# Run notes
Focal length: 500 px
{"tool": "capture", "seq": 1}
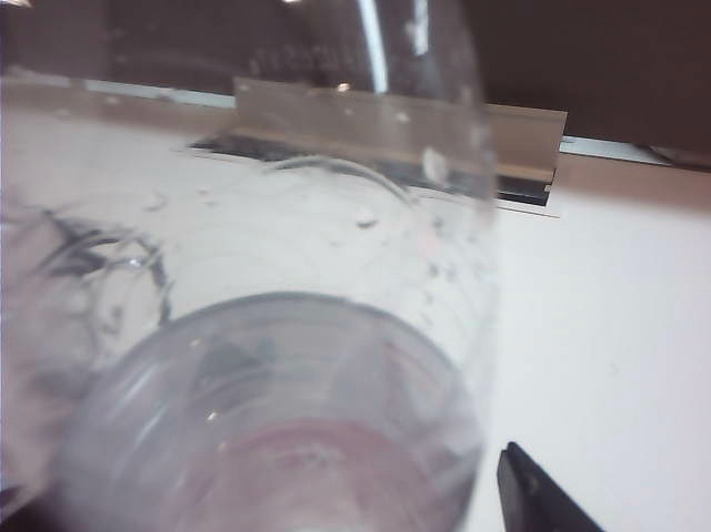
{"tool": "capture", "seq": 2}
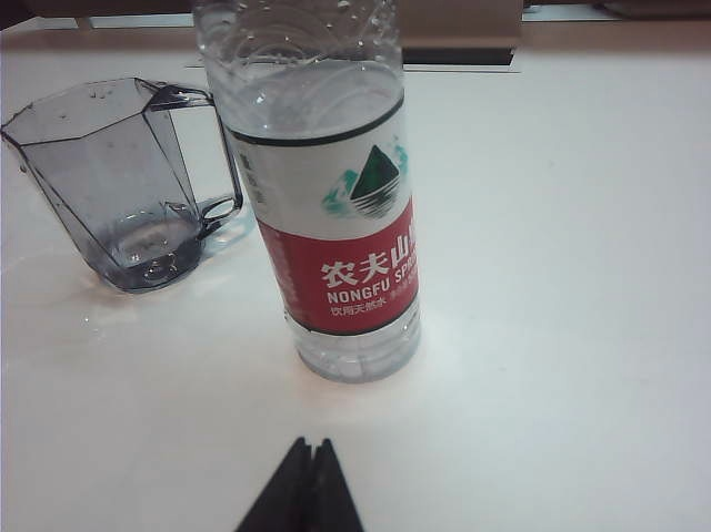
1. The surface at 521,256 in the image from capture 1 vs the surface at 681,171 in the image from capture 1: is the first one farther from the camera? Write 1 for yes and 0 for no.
0
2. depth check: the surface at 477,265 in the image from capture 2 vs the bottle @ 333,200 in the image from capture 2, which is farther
The surface at 477,265 in the image from capture 2
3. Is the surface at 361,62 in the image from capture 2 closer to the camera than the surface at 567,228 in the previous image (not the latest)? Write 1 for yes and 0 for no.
1
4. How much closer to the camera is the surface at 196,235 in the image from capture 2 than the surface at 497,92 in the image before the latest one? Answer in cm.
19.6cm
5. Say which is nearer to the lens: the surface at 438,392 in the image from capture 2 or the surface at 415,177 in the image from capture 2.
The surface at 438,392 in the image from capture 2
